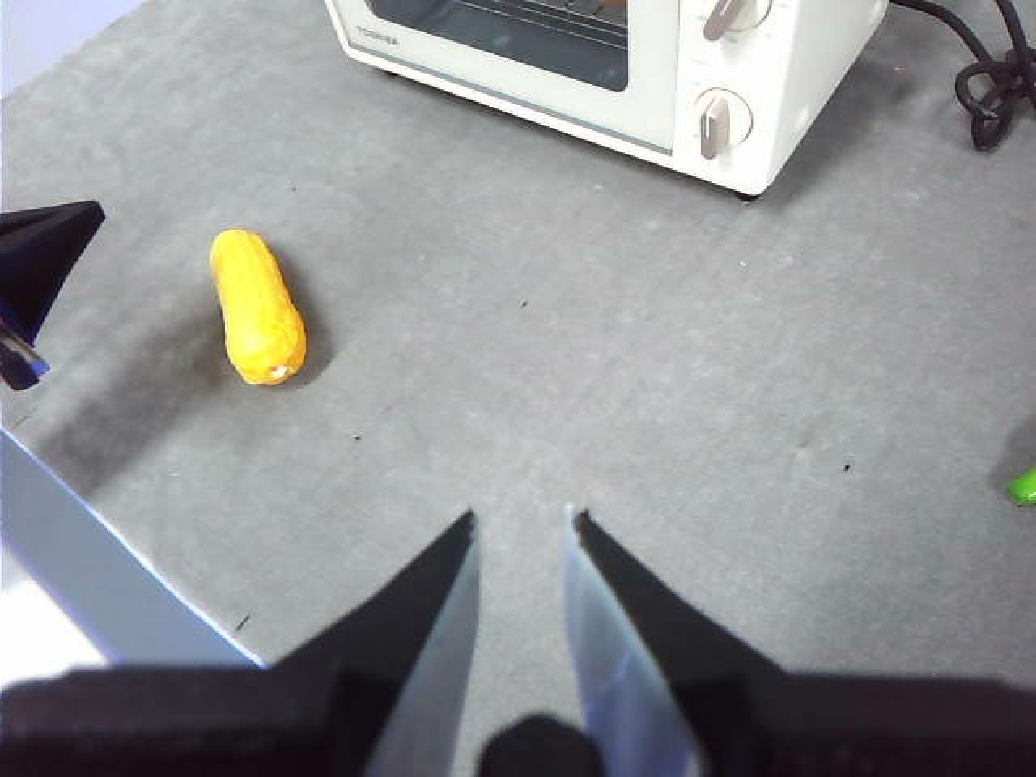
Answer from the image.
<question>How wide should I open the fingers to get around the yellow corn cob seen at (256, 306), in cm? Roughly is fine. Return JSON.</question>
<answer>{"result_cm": 4}</answer>
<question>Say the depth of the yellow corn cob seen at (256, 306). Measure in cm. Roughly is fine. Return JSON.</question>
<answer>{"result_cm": 44}</answer>
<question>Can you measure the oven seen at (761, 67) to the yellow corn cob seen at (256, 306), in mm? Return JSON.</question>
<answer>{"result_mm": 318}</answer>
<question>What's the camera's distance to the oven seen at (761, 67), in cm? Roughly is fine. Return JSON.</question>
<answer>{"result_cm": 39}</answer>
